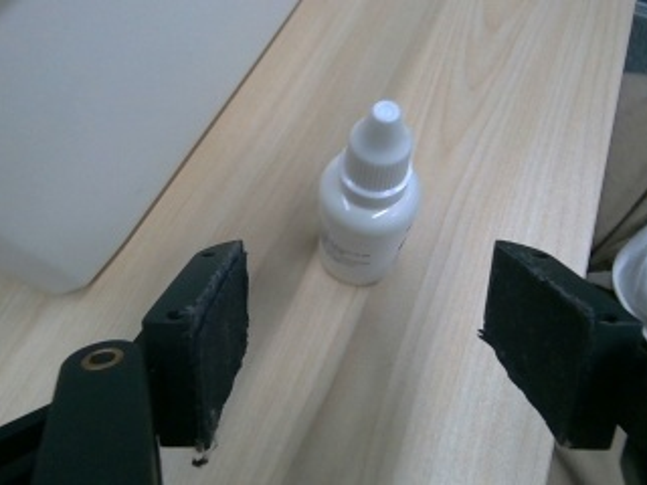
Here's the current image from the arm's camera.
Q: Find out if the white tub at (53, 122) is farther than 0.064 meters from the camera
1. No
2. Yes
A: 2
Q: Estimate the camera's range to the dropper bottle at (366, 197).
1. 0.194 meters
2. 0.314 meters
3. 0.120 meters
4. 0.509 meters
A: 3
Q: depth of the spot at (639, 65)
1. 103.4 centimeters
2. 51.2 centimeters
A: 1
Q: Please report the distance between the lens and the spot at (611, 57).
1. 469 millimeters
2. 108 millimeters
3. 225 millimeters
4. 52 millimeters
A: 3
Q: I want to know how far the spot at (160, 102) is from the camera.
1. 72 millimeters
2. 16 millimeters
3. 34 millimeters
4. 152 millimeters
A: 4
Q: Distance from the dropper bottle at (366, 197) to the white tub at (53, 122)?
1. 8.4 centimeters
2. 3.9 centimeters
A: 1
